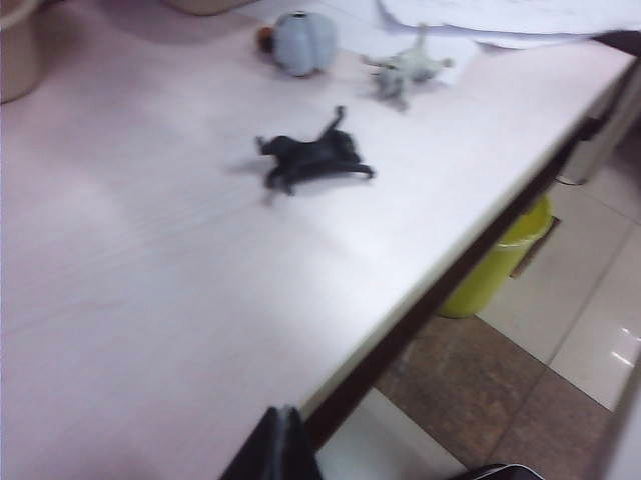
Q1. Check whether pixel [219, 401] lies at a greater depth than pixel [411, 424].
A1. No.

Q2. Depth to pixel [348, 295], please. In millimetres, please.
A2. 194

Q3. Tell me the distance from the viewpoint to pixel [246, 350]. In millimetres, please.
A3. 175

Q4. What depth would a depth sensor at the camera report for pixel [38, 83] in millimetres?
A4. 271

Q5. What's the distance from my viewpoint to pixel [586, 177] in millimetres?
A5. 1341

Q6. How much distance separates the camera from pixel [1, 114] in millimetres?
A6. 253

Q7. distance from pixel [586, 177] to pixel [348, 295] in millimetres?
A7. 1384

